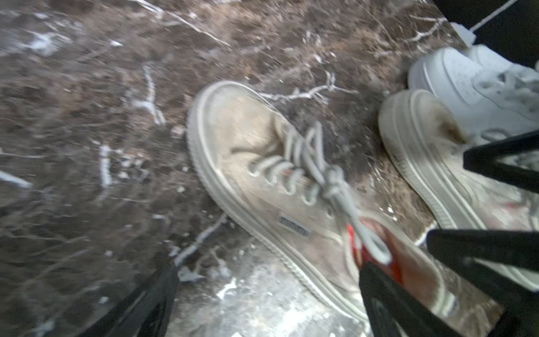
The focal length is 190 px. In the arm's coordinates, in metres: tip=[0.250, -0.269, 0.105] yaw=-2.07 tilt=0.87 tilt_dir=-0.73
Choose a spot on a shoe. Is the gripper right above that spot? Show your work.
Shoe: at (266, 174)
Spot straight below the gripper: (239, 257)
Error right in the picture ≈ 0.010 m
Error up in the picture ≈ 0.058 m
Picture right, in the arm's axes = (cos(yaw), sin(yaw)) = (cos(-2.07), sin(-2.07)) = (-0.479, -0.878)
Picture up, in the arm's axes = (-sin(yaw), cos(yaw)) = (0.878, -0.479)
Move = error right · picture right + error up · picture up = 0.010 · (-0.479, -0.878) + 0.058 · (0.878, -0.479) = (0.046, -0.037) m
Goal = tip + move = (0.250, -0.269) + (0.046, -0.037) = (0.296, -0.306) m
Distance to move = √(0.046² + (-0.037)²) = 0.059 m
Lined up (within 0.02 m)? 0.059 ≥ 0.02, so no
